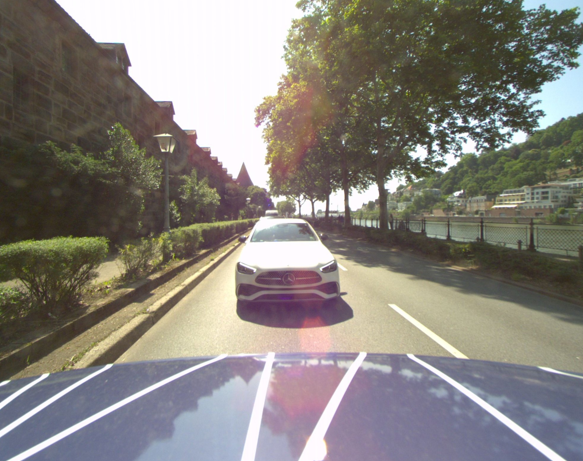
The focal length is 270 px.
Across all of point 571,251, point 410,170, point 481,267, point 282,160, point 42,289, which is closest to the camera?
point 42,289

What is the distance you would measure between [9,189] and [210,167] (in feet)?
93.0

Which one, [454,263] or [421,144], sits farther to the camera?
[421,144]

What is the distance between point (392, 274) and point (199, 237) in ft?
19.5

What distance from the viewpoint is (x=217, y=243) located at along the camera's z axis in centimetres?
1201

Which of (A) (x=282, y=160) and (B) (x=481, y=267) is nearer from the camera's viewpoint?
(B) (x=481, y=267)

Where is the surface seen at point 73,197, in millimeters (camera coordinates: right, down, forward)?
(-7099, -1069, 8236)

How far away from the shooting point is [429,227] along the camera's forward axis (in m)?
18.3

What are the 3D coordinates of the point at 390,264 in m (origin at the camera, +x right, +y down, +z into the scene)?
(3.37, 1.14, 9.67)

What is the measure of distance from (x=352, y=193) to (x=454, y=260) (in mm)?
49790

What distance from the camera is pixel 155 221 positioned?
57.7 ft

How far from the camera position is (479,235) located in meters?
14.1

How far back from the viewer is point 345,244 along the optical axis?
15.9 metres

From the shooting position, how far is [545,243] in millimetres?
10741

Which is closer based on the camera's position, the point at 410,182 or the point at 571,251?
the point at 571,251

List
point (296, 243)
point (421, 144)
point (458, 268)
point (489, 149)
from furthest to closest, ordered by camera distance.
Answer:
point (421, 144) > point (489, 149) > point (458, 268) > point (296, 243)

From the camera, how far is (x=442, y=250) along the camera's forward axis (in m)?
9.91

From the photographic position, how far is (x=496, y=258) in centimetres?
777

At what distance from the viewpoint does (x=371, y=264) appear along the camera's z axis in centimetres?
937

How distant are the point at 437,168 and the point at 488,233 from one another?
15777 mm

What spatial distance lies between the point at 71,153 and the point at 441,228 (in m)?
18.3

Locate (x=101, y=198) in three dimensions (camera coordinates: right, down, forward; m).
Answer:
(-7.01, -1.16, 9.40)

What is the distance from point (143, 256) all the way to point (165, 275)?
803mm
